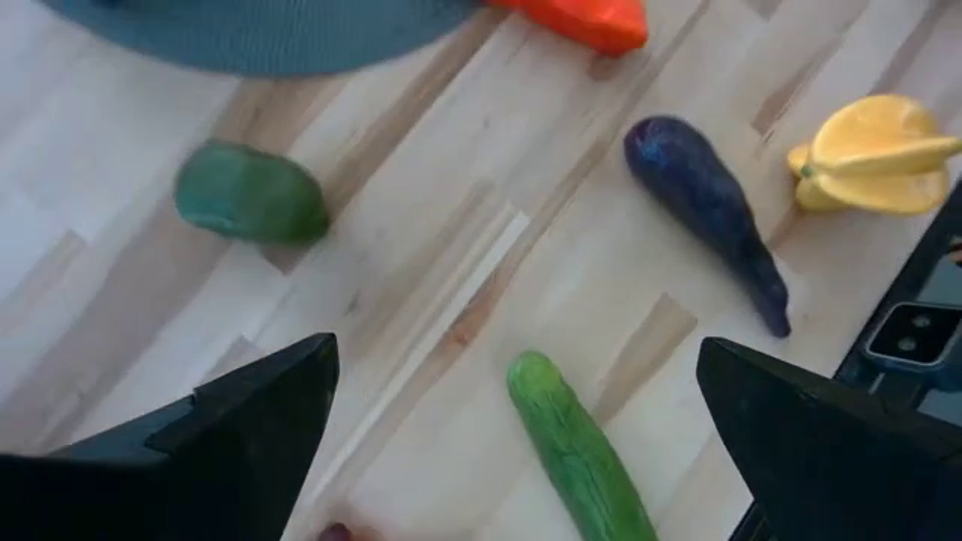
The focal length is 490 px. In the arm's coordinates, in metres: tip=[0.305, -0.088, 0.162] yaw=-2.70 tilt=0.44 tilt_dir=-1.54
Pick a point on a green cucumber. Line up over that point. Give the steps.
Green cucumber: pixel (582, 465)
Spot straight below the gripper: (447, 323)
Gap right in the image ≈ 0.071 m
Gap up in the image ≈ -0.075 m
Image right, in the arm's axes = (cos(yaw), sin(yaw)) = (cos(-2.70), sin(-2.70)) = (-0.904, -0.427)
Image up, in the arm's axes = (-sin(yaw), cos(yaw)) = (0.427, -0.904)
Move = gap right × image right + gap up × image up = 0.071 × (-0.904, -0.427) + (-0.075) × (0.427, -0.904) = (-0.096, 0.037) m
Target = tip + move = (0.305, -0.088) + (-0.096, 0.037) = (0.209, -0.051) m
Length of the move = √((-0.096)² + 0.037²) = 0.103 m
Lined up before the move (within 0.02 m)? 0.103 ≥ 0.02, so no
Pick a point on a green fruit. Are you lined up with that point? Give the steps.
Green fruit: pixel (248, 197)
Spot straight below the gripper: (447, 323)
Gap right in the image ≈ -0.097 m
Gap up in the image ≈ 0.061 m
Image right, in the arm's axes = (cos(yaw), sin(yaw)) = (cos(-2.70), sin(-2.70)) = (-0.904, -0.427)
Image up, in the arm's axes = (-sin(yaw), cos(yaw)) = (0.427, -0.904)
Move = gap right × image right + gap up × image up = -0.097 × (-0.904, -0.427) + 0.061 × (0.427, -0.904) = (0.114, -0.014) m
Target = tip + move = (0.305, -0.088) + (0.114, -0.014) = (0.419, -0.102) m
Length of the move = √(0.114² + (-0.014)²) = 0.115 m
Lined up (within 0.02 m)? 0.115 ≥ 0.02, so no
